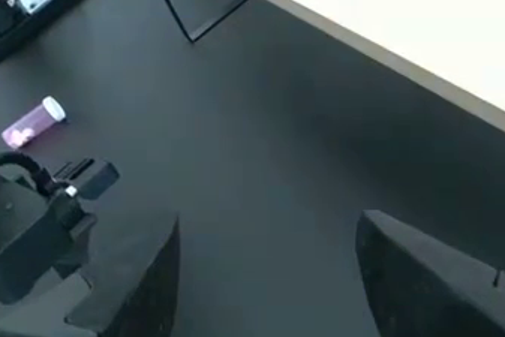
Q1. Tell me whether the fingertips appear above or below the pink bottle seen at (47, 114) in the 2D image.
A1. Below.

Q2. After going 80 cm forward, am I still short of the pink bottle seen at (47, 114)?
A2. No.

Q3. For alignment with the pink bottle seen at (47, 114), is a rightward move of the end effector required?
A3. No.

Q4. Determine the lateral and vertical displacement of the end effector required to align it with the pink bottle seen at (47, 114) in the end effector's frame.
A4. 18.9 cm to the left / 8.8 cm down.

